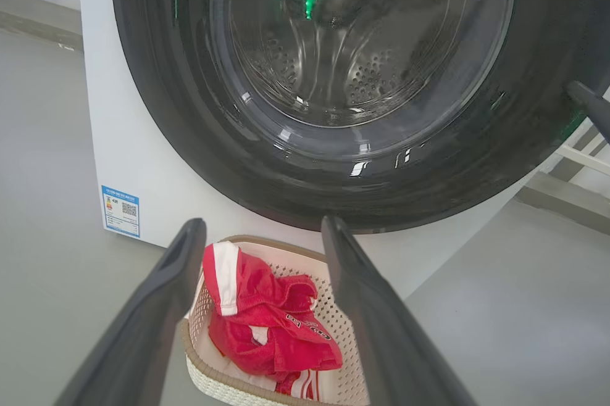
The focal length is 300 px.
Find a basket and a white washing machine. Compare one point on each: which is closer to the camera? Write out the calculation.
Basket: pixel (291, 260), depth ~ 54.5 cm
White washing machine: pixel (291, 105), depth ~ 42.1 cm
Compare the depths: 42.1 < 54.5
Closer: white washing machine
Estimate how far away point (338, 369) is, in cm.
51.7
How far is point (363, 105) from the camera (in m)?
0.397
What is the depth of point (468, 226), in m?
0.459
